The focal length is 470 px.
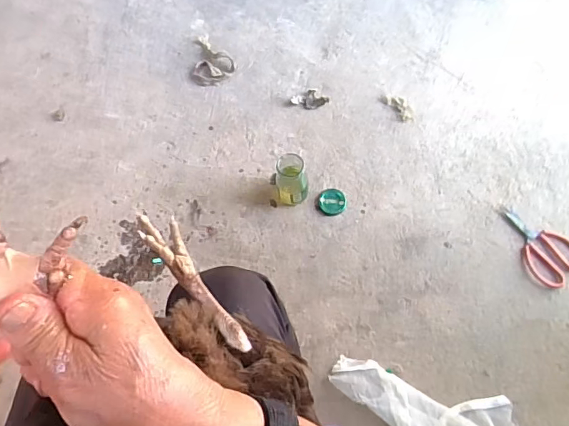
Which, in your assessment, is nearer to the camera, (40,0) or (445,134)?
(445,134)

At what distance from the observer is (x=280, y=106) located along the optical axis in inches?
39.67

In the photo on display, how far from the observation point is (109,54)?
3.500 feet

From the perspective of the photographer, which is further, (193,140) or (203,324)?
(193,140)

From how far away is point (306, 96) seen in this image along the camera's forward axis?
1.006m

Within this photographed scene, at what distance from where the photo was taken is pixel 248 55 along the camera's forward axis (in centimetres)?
104.6

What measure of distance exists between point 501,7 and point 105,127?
92.7cm

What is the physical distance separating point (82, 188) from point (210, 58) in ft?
1.281

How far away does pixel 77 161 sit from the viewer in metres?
0.977

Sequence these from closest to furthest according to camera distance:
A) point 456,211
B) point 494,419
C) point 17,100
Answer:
point 494,419, point 456,211, point 17,100

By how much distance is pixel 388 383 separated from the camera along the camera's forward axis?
2.642ft

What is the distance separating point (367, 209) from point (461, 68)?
39.4 centimetres

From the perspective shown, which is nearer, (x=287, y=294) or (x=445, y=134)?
(x=287, y=294)

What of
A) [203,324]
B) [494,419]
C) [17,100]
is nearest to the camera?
[203,324]

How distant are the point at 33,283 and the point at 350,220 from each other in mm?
743

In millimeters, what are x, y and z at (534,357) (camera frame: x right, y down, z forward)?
(451, 260, 834)

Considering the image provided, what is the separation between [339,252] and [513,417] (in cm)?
41.3

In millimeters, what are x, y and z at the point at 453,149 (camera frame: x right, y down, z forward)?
(352, -132, 969)

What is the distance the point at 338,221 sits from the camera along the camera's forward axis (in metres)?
0.928

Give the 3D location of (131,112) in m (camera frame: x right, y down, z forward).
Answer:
(-0.331, -0.218, 1.015)

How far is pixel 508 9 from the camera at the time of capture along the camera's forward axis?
3.485ft

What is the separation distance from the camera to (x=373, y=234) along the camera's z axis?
36.02 inches

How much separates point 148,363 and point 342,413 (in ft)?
2.179
